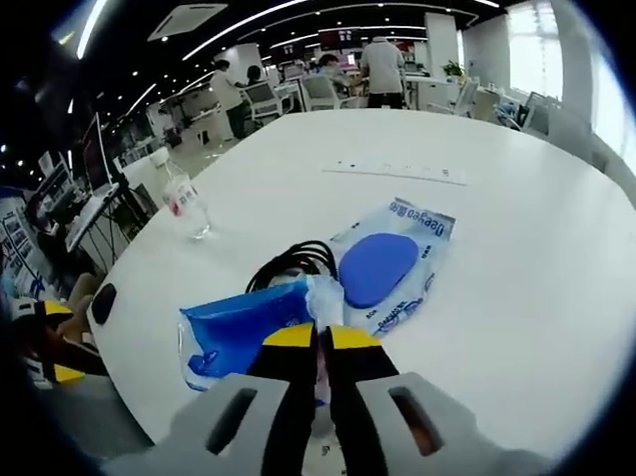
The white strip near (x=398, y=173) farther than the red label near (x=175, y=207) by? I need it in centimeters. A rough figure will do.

Roughly 8 cm

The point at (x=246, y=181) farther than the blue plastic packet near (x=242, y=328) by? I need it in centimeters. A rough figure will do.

Roughly 33 cm

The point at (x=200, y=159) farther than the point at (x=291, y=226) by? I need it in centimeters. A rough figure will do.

Roughly 278 cm

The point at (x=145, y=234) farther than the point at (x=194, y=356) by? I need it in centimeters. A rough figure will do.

Roughly 28 cm

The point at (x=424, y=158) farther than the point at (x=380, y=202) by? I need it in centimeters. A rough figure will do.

Roughly 8 cm

